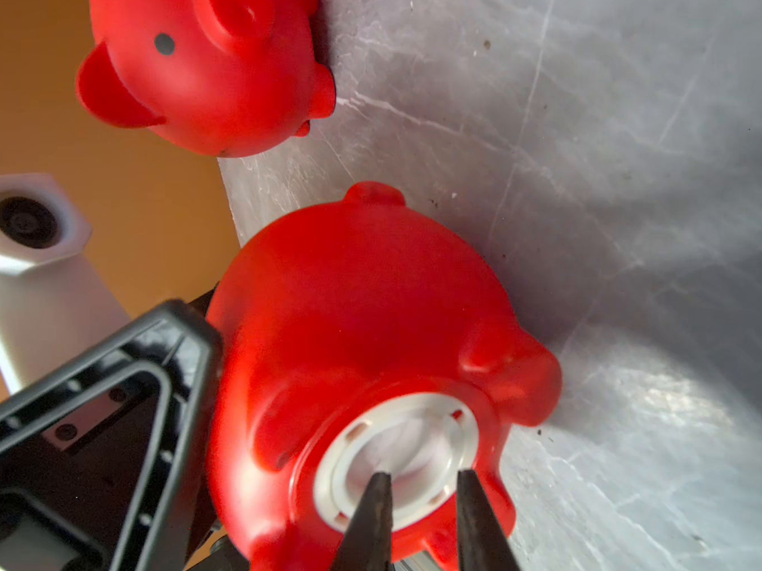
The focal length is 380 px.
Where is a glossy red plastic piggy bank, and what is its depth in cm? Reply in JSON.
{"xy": [385, 365], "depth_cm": 8.8}
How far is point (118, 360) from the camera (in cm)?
8.7
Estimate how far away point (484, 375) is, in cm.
9.7
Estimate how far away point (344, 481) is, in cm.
9.5
